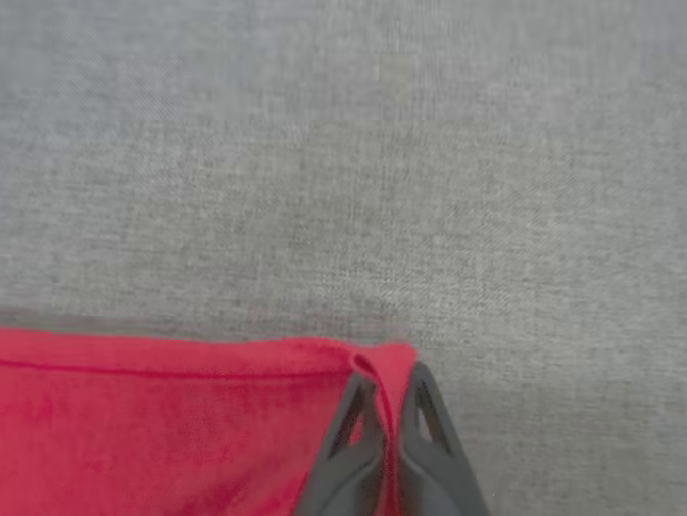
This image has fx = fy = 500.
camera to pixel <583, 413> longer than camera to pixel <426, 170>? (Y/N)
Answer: N
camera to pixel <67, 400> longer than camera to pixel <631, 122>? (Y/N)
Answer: N
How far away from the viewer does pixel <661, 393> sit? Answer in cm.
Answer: approximately 13.8 centimeters
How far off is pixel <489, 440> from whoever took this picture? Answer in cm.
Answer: approximately 13.0 centimeters
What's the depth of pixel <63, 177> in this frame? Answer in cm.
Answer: approximately 15.0 centimeters
